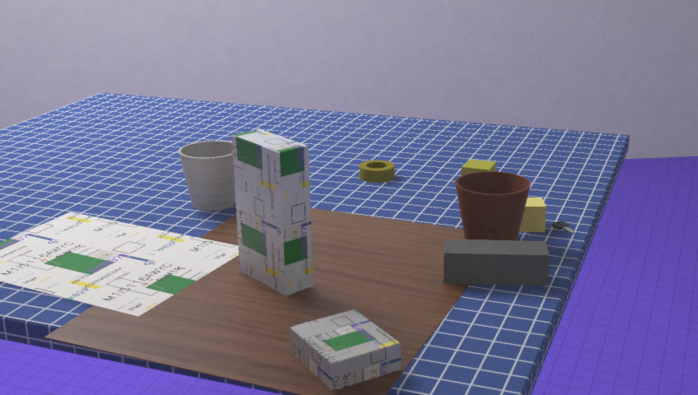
is the block located at [495, 262] nearer to camera compared to the surface at [192, 199]
Yep.
depth from camera for the box located at [345, 349]
87 centimeters.
does the surface at [291, 369] sit closer to the lens than the surface at [21, 223] does
Yep.
Which has the larger depth value, the cup located at [209, 174] or the surface at [378, 150]?
The surface at [378, 150].
What's the camera depth reading for the surface at [229, 218]?
128 centimeters.
The surface at [620, 279] vs the surface at [175, 208]: is the first one farther from the camera?
Yep.
Give an estimate of the distance between the block located at [495, 262] and the surface at [192, 199].
47 centimeters.
